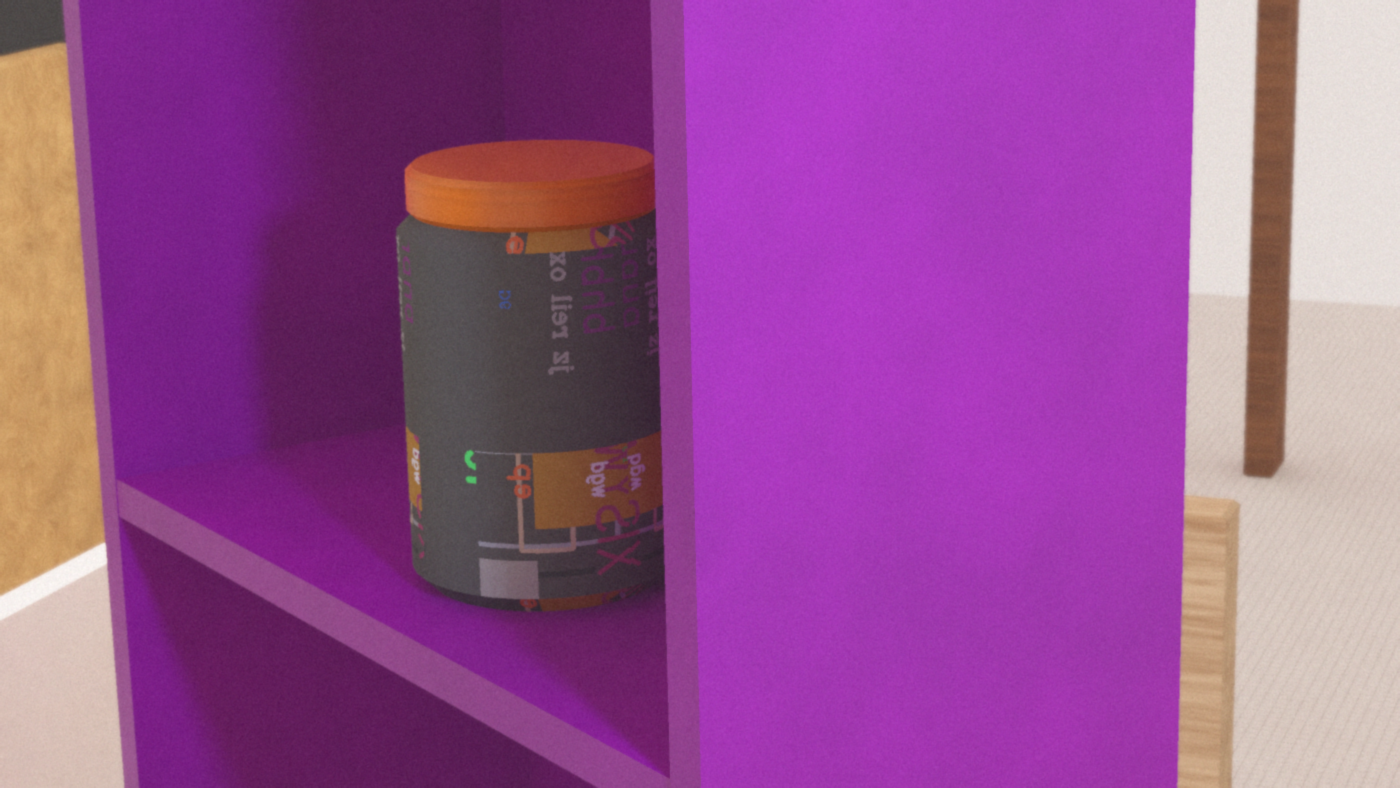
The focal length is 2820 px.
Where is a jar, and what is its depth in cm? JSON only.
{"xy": [533, 373], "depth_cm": 82.6}
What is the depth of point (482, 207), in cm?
81.9
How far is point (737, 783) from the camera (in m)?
0.716
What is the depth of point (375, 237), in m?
1.040
